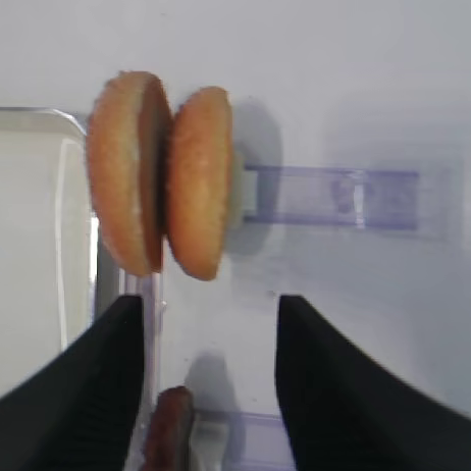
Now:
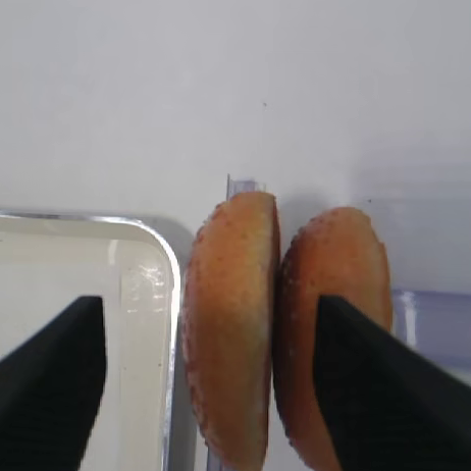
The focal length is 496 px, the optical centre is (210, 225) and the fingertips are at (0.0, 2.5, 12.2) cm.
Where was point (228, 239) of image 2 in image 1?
[113, 95]
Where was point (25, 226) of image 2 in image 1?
out of view
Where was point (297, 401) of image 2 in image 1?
[176, 225]
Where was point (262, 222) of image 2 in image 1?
[137, 84]
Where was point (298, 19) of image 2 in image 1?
out of view
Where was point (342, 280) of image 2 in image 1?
[199, 130]
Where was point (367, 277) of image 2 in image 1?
[216, 127]
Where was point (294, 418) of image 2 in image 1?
[175, 244]
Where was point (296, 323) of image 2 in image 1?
[170, 166]
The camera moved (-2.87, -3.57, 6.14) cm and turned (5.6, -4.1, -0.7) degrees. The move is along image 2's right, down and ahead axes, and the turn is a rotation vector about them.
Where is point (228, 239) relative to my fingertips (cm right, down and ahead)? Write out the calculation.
Match in image 1: (113, 95)
Lens distortion: small
Corrected for the turn = (113, 95) rotated by (-5.6, 4.1, 0.7) degrees = (152, 146)
Parallax in y = 146 - 239 = -93 px
Pixels from centre = 146 - 225 = -79 px
Depth = (focal length · move down - pixels from centre · move ahead) / parallax = (496 · (-3.57) - (-79) · 6.14) / (-93) = (-1770.72 - (-485.06)) / (-93) = -1285.66 / (-93) = 13.8 cm
Right of the camera = (x - centre x) · depth / focal length = (228 - 210) · 13.8 / 496 = 0.5 cm
Down from the camera = (y - centre y) · depth / focal length = (239 - 225) · 13.8 / 496 = 0.4 cm
Offset = (right, down, depth) - fingertips = (0.5, 0.4, 13.8) - (0.0, 2.5, 12.2) = (0.5, -2.1, 1.6) cm
Between the fingers? no
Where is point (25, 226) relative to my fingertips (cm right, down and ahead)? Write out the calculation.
Match in image 1: out of view, so can't triangulate
Depth ≈ 25.9 cm
Right of the camera = (x - centre x) · depth / focal length = (25 - 210) · 25.9 / 496 = -9.7 cm
Down from the camera = (y - centre y) · depth / focal length = (226 - 225) · 25.9 / 496 = 0.1 cm
Offset = (right, down, depth) - fingertips = (-9.7, 0.1, 25.9) - (0.0, 2.5, 12.2) = (-9.7, -2.4, 13.7) cm
Between the fingers? no
